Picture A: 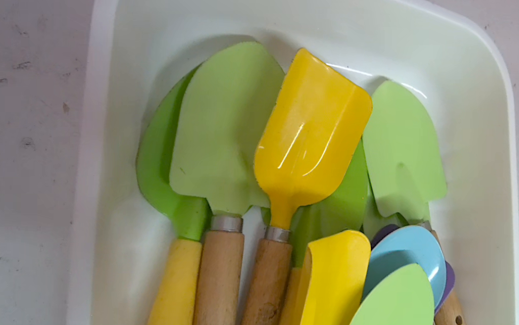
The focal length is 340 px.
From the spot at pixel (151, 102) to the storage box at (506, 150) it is 23 cm.
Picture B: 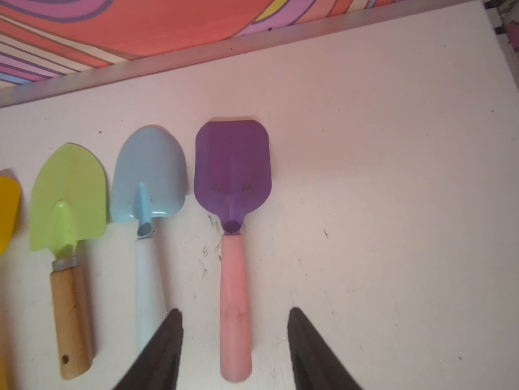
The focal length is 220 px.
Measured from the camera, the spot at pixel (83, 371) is 16 cm away.
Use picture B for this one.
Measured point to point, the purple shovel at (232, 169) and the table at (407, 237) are 16 cm apart.
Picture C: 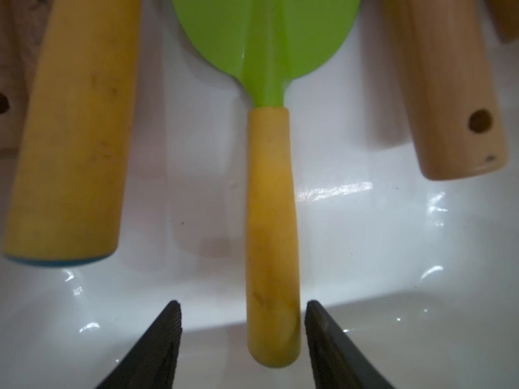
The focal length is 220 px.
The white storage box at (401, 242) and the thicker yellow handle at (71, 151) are 14 cm apart.
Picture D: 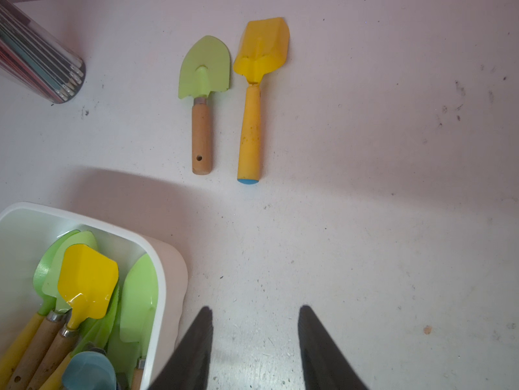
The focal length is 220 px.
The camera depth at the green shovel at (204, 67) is 28 cm.
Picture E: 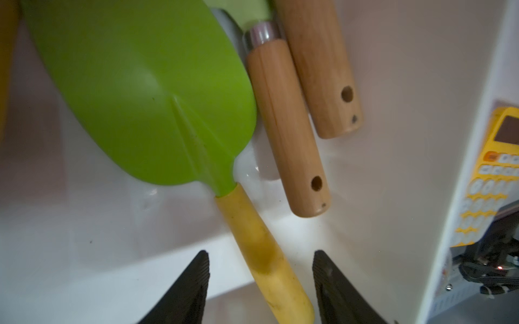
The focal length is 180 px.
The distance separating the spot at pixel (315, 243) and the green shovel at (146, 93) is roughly 14 cm.
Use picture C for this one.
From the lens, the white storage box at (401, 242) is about 12 cm away.
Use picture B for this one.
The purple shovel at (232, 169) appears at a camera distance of 19 cm.
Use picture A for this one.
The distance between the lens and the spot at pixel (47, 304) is 21 cm.
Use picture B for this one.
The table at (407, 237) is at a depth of 21 cm.
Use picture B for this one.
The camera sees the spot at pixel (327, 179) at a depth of 21 cm.
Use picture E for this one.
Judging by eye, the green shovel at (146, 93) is 8 cm from the camera.
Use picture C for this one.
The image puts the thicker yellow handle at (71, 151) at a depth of 5 cm.
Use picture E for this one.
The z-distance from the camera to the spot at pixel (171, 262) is 11 cm.
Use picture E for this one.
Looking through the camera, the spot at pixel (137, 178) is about 9 cm away.
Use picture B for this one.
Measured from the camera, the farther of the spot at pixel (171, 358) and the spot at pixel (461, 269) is the spot at pixel (461, 269).
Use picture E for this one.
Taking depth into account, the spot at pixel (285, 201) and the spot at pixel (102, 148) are 10 cm apart.
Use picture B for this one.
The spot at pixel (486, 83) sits 24 cm from the camera.
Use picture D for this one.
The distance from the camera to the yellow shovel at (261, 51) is 25 cm.
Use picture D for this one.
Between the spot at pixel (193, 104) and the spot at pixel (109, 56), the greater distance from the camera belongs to the spot at pixel (109, 56).
